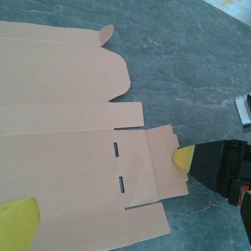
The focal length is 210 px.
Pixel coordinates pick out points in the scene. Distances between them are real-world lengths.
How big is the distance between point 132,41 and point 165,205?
27.6cm

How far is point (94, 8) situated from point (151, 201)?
0.34 m

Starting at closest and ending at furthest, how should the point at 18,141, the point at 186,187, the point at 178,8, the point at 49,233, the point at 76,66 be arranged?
the point at 49,233 → the point at 18,141 → the point at 186,187 → the point at 76,66 → the point at 178,8

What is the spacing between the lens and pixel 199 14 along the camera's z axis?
45.4cm

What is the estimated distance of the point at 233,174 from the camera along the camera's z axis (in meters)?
0.21

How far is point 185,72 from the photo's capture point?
1.204 feet

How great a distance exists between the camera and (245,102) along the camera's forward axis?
22.6 centimetres

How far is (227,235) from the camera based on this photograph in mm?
265

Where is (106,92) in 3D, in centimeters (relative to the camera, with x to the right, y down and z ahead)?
(-2.7, -4.8, 30.6)

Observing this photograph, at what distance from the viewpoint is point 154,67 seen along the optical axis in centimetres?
35.2

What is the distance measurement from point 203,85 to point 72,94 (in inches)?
9.11

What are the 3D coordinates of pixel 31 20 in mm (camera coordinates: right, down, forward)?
(-145, -163, 324)

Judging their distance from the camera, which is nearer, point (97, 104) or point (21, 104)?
point (21, 104)

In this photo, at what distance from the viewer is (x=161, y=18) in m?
0.41

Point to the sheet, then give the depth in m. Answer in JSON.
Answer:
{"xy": [60, 136], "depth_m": 0.263}

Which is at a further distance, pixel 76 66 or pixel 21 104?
pixel 76 66

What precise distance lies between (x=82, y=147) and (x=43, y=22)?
21.3cm

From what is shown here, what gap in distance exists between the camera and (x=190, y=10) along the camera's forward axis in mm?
452
